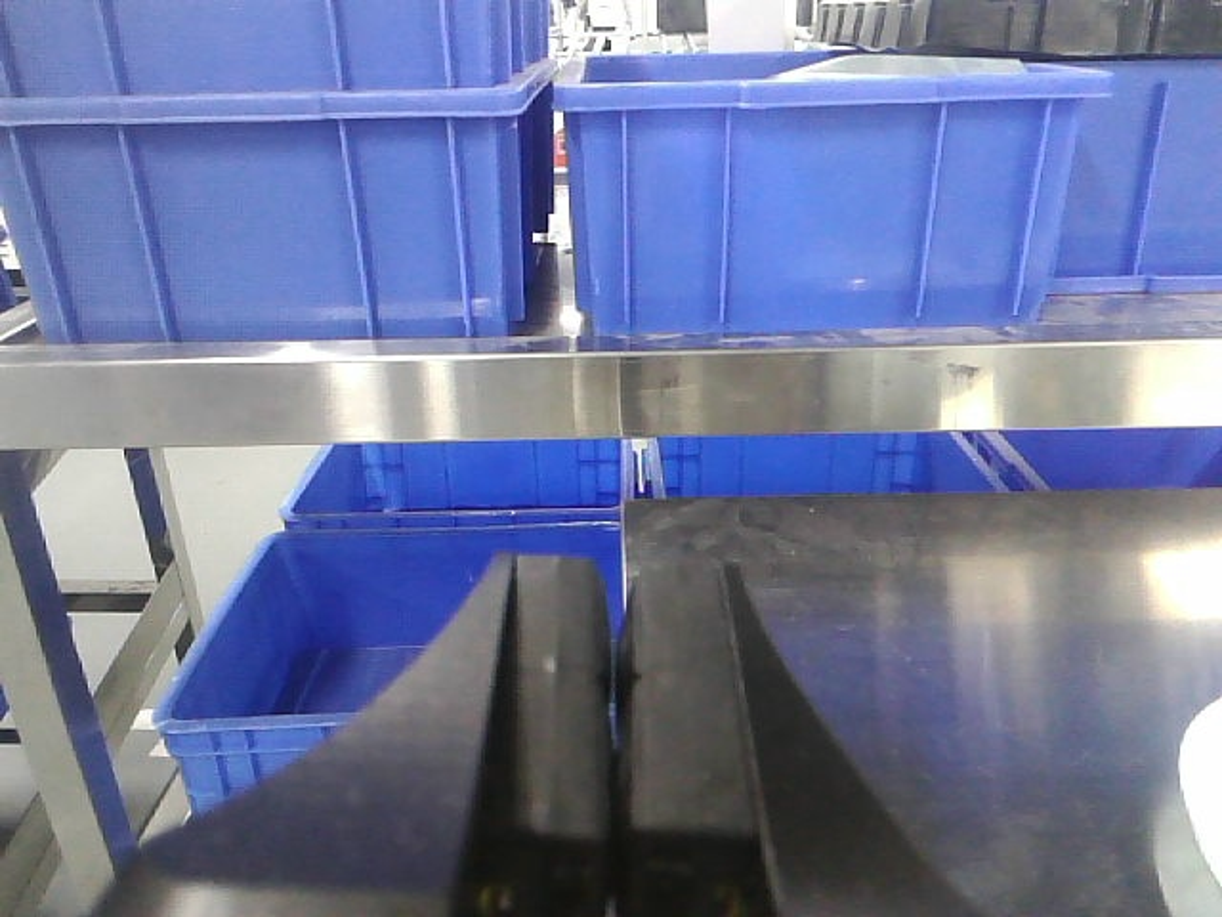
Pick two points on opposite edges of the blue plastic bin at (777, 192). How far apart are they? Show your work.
True span: about 32.1 cm
Edges: (572, 197), (1066, 185)
Apparent span = sqrt((1066 - 572)^2 + (197 - 185)^2) = 494 px
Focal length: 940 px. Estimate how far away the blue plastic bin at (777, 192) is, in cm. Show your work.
Depth = focal length * true span / apparent span = 940 * 32.1 / 494 = 61.1 cm
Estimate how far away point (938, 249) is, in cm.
63.5
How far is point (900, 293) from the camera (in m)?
0.65
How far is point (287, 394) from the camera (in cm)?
60.4
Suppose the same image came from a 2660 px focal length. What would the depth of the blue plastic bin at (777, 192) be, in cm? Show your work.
Depth = focal length * true span / apparent span = 2660 * 32.1 / 494 = 172.8 cm
